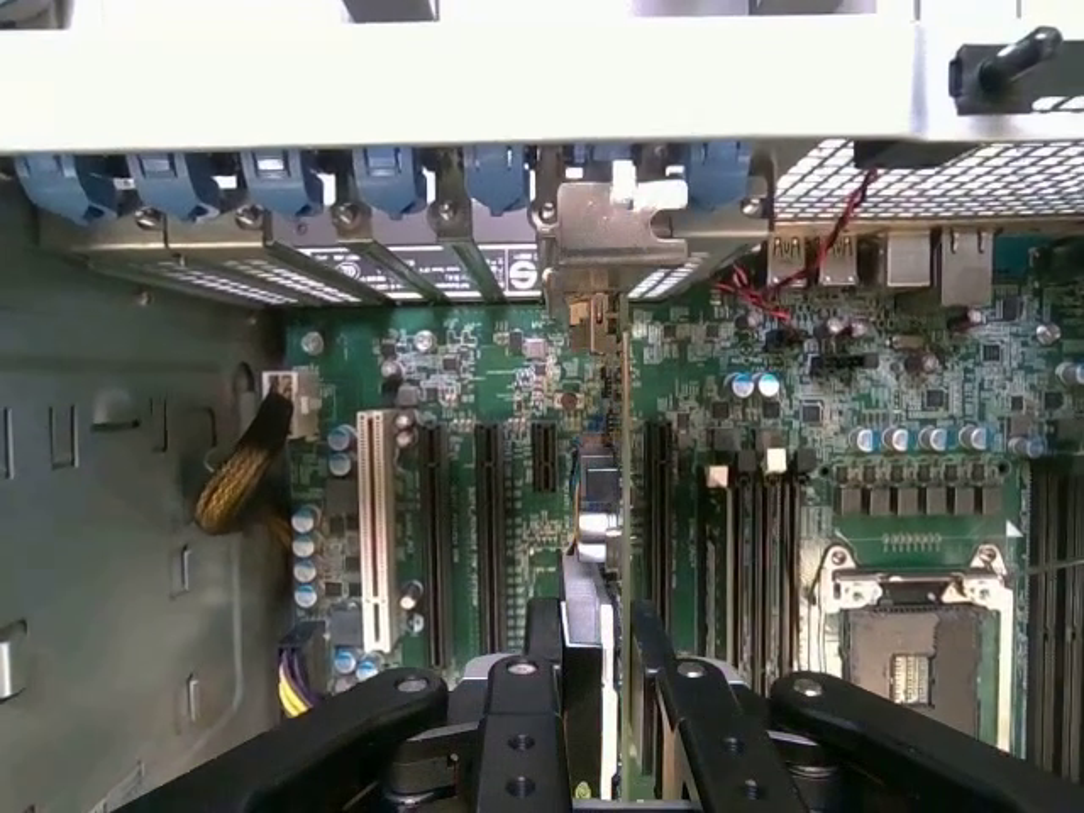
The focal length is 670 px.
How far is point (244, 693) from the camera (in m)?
0.22
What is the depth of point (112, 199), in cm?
12.9
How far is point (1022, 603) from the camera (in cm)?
24.7
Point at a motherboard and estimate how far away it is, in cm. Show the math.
Position in the image: (840, 453)
Endpoints: (292, 495), (1034, 495)
Apparent size = 1034 - 292 = 742 px
Real size ≈ 27.5 cm
Depth = focal length · real size / apparent size = 670 · 27.5 / 742 = 24.8 cm
